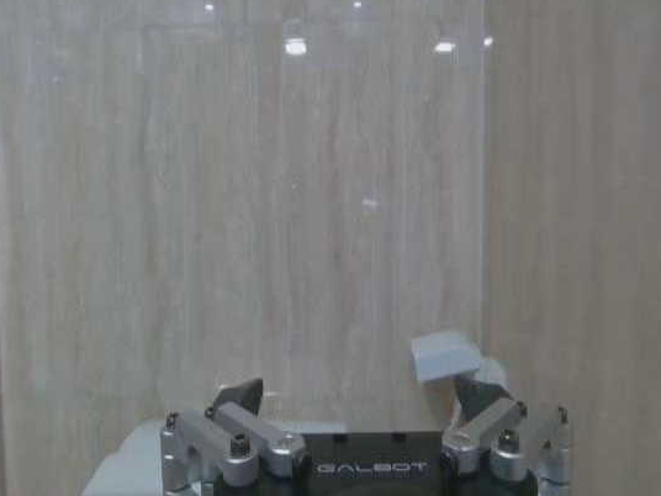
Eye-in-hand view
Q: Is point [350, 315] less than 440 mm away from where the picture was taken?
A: no
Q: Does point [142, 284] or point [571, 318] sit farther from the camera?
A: point [142, 284]
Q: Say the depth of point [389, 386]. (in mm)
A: 775 mm
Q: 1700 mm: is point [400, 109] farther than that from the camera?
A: no
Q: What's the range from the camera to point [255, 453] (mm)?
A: 130 mm
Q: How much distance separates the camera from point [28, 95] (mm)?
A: 841 mm
